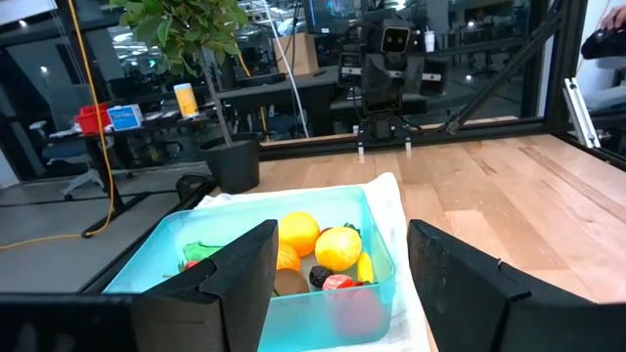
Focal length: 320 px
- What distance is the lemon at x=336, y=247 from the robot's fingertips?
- 22.4 cm in a straight line.
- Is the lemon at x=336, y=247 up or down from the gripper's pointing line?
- It's down.
